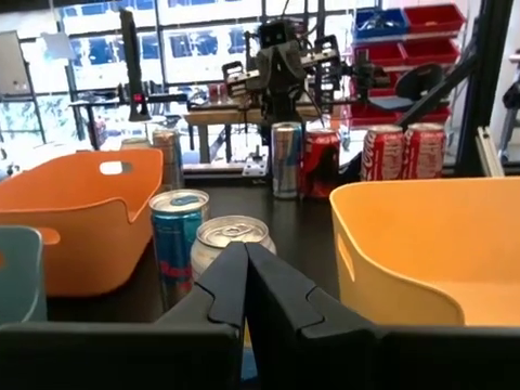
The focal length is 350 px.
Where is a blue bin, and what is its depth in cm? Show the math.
Pixel: (388, 33)
Edge pixels: (356, 26), (407, 22)
Apparent size = sqrt((407 - 356)**2 + (26 - 22)**2) = 51 px
Physical size ~ 63.5 cm
Distance = focal length * physical size / apparent size = 350 * 63.5 / 51 = 435.8 cm
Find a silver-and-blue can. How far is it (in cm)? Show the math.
Pixel: (287, 130)
Edge pixels: (271, 160), (300, 160)
Apparent size = 300 - 271 = 29 px
Physical size ~ 5.3 cm
Distance = focal length * physical size / apparent size = 350 * 5.3 / 29 = 64.0 cm
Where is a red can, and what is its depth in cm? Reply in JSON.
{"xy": [384, 142], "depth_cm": 58.9}
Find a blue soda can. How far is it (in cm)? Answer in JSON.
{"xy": [179, 206], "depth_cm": 29.6}
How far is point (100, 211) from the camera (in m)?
0.380
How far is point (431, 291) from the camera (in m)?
0.185
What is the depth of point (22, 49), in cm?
447.8
